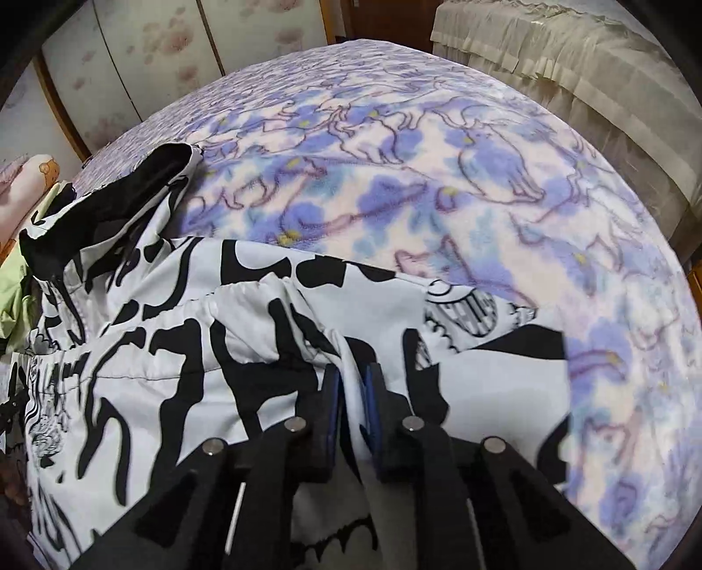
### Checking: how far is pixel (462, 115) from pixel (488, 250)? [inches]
7.6 inches

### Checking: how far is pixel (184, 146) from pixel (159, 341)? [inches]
7.4 inches

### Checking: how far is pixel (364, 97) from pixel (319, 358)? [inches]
13.0 inches

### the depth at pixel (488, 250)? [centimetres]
13.1 centimetres

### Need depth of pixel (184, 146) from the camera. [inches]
7.4 inches

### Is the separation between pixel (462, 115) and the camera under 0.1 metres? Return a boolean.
False

